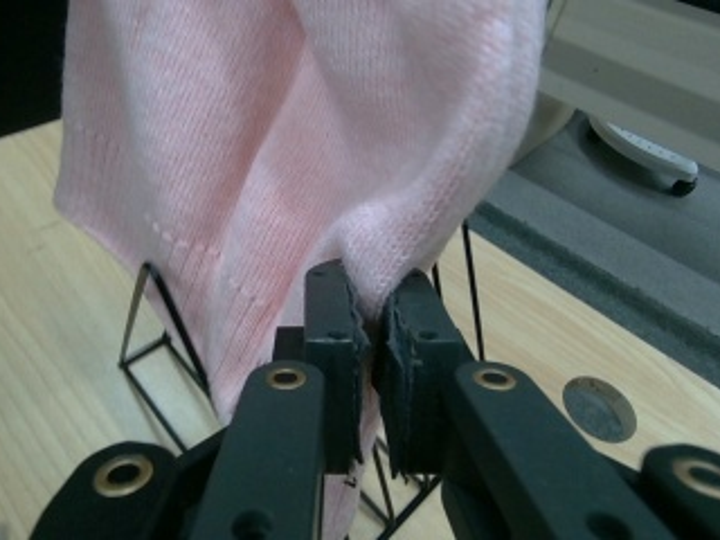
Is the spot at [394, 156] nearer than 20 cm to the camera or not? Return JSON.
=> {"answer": true}
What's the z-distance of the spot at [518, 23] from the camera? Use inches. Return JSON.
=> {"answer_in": 3.2}
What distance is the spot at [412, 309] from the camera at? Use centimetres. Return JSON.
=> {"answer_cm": 8.8}
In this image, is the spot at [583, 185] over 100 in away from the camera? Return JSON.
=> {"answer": false}
